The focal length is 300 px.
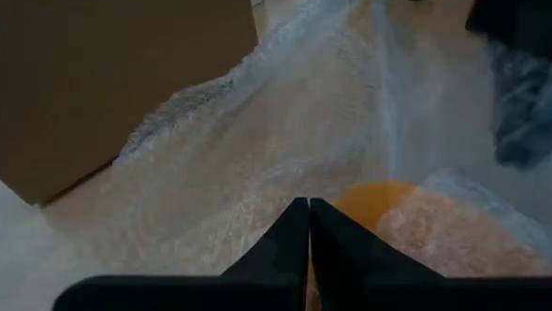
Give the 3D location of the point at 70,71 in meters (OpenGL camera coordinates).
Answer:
(-0.134, 0.055, -0.198)

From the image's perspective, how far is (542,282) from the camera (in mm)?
34

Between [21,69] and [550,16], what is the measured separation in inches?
9.98

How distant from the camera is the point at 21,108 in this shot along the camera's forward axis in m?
0.187

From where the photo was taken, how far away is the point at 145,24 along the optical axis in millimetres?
217

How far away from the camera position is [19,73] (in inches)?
7.06

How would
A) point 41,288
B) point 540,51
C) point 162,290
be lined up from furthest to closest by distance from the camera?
point 41,288 > point 540,51 > point 162,290

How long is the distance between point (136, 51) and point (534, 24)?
226 millimetres

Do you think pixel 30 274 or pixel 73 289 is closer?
pixel 73 289

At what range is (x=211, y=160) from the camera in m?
0.231

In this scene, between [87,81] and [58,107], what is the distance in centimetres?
2.5

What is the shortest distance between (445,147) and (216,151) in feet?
0.546

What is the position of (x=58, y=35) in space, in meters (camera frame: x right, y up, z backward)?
(-0.133, 0.073, -0.186)

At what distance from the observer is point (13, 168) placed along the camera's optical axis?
19.7 cm

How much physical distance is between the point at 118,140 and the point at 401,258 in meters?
0.233

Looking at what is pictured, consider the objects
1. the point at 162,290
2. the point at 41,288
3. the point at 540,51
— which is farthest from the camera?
the point at 41,288

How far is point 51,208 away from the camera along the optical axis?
0.718ft

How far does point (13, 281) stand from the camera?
0.598 ft

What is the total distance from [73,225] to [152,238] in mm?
63

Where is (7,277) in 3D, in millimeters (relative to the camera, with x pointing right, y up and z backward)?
(-164, -75, -185)

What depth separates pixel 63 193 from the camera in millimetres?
228

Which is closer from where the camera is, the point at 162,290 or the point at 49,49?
the point at 162,290
